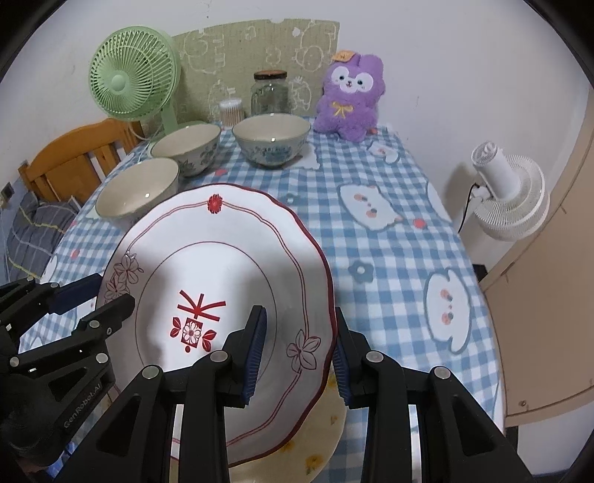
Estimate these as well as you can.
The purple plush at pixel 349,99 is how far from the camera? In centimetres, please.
37.8 cm.
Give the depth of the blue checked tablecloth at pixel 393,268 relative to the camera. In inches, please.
9.8 in.
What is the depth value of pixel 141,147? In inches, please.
18.2 in.
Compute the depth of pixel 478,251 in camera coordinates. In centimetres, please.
93.8 cm.
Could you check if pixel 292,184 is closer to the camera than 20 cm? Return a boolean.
False
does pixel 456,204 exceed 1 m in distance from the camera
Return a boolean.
False
